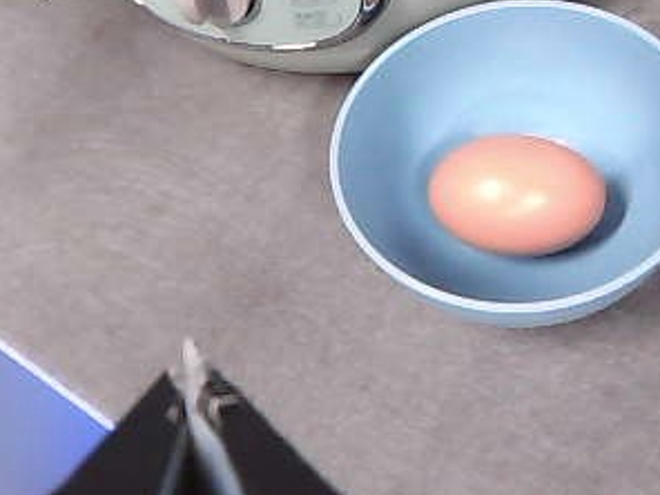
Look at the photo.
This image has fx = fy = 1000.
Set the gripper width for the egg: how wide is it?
5.8cm.
